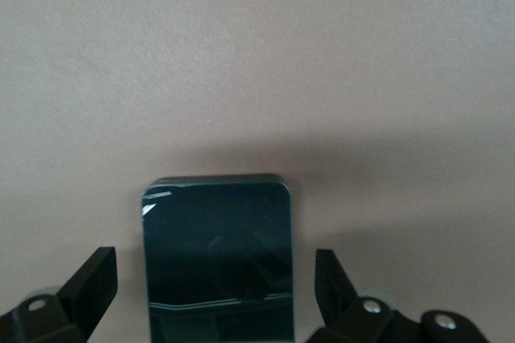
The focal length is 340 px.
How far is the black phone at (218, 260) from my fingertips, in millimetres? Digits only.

3

